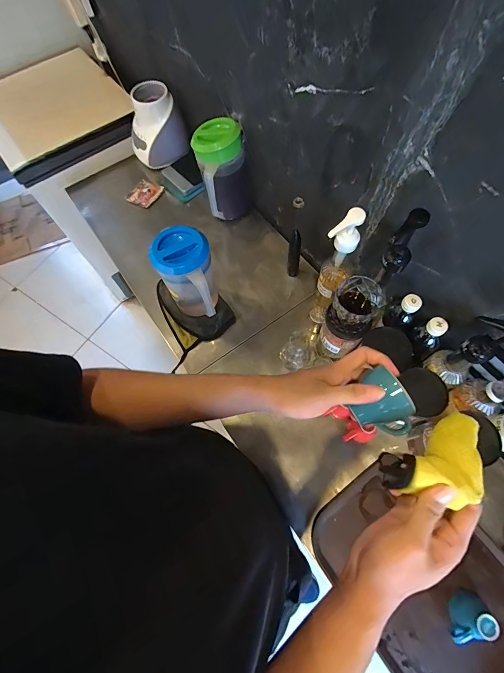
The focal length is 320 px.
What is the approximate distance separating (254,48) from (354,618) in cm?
87.3

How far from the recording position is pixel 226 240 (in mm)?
1013

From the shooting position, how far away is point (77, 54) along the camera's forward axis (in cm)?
121.3

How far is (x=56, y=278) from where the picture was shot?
5.955ft

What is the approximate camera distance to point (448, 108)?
399 mm

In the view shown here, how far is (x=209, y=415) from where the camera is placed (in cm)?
40.2

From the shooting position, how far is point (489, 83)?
1.147ft

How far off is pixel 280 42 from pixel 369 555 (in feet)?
2.546

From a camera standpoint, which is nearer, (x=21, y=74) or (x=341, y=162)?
(x=341, y=162)

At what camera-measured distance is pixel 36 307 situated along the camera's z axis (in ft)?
5.999

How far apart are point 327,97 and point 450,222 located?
0.296 meters

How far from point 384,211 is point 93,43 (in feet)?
4.388

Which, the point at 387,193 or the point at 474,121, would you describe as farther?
the point at 387,193

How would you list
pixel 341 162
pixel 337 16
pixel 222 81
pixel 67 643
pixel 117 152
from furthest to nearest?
pixel 117 152 → pixel 222 81 → pixel 341 162 → pixel 337 16 → pixel 67 643

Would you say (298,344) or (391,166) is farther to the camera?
(298,344)

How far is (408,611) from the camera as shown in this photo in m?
0.614

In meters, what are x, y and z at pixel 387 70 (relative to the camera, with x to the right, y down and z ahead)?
(0.186, -0.364, 0.439)

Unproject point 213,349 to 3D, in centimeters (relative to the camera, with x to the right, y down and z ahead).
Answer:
(-10.0, 3.4, 83.3)

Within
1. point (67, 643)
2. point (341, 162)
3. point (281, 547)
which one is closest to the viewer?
point (67, 643)

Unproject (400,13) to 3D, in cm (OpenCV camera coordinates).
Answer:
(18.1, -39.2, 38.9)

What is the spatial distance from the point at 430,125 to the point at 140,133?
2.975ft

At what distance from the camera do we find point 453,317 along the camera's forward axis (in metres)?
0.587

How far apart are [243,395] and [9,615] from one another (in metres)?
0.248
